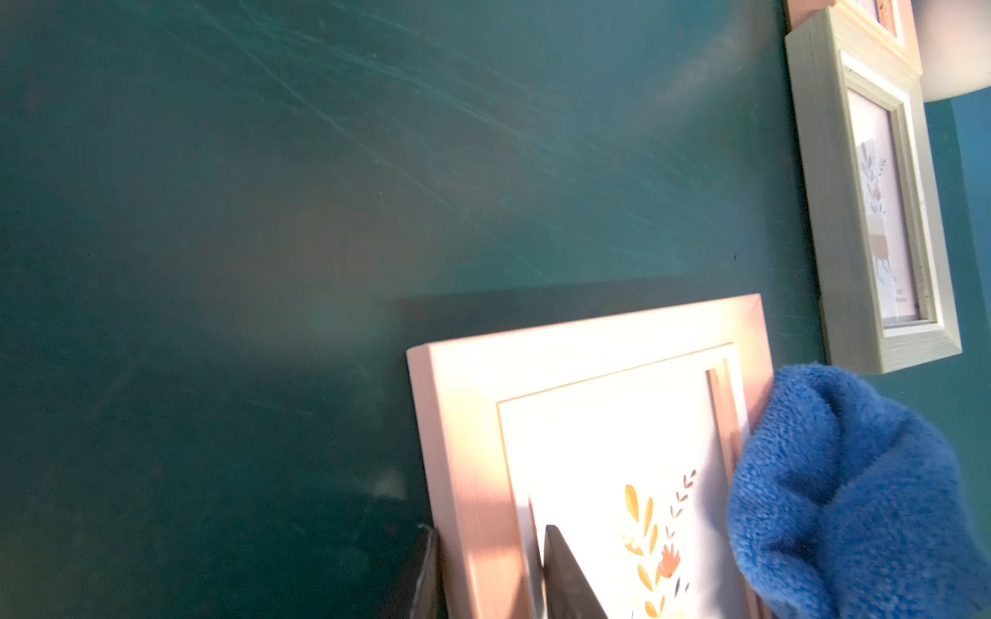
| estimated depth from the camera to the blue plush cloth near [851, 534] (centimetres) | 10.7 |
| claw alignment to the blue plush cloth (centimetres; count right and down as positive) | [11.2, 1.5] |
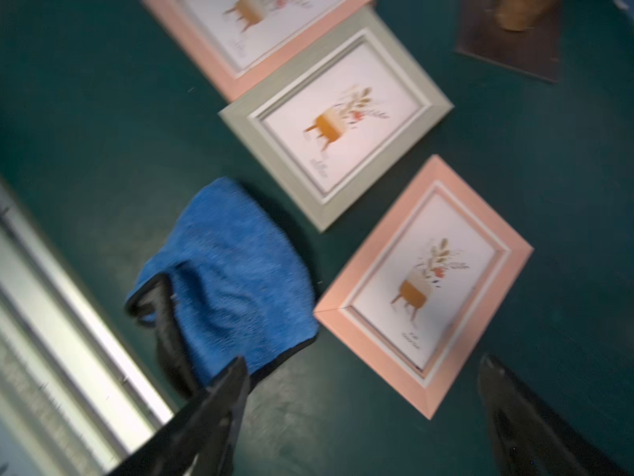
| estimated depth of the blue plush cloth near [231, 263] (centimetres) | 21.6 |
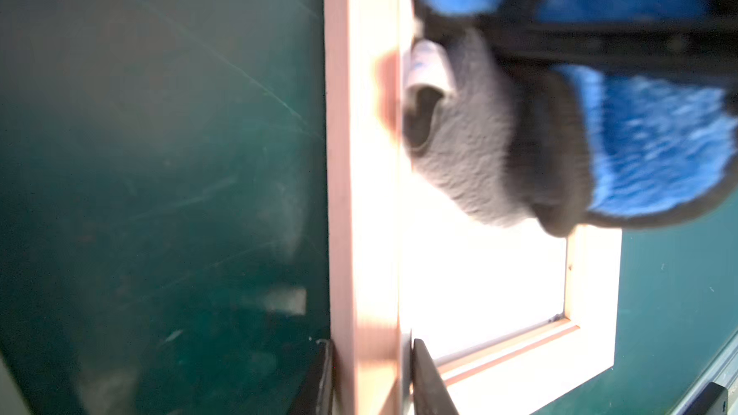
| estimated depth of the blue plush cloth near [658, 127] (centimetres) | 5.4 |
